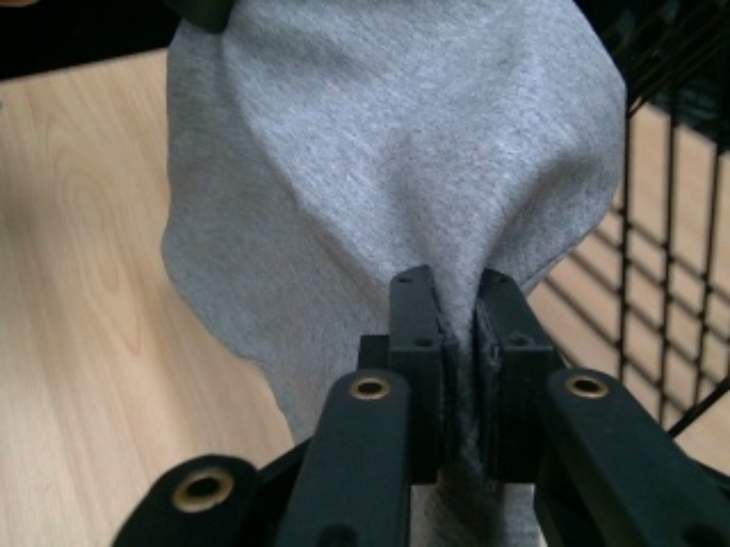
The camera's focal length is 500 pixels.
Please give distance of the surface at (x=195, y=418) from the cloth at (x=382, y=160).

About 0.180 m.

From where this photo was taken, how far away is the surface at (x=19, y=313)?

About 0.295 m.

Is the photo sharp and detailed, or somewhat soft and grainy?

It is somewhat soft and grainy, though the main things are still easy to make out.

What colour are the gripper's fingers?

Black

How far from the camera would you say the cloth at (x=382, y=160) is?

About 0.137 m.

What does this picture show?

A black robotic gripper pinches a piece of grey fabric above a light wood-grain surface, with a black wire rack or basket on the right.

